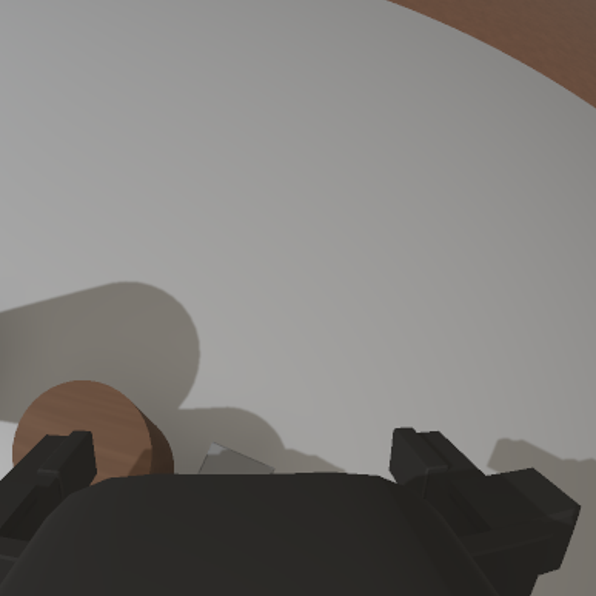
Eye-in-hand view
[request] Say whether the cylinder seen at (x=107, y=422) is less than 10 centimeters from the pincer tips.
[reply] Yep
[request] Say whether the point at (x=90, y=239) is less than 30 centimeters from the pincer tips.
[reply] Yep
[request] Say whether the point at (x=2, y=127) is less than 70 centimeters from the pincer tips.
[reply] Yep
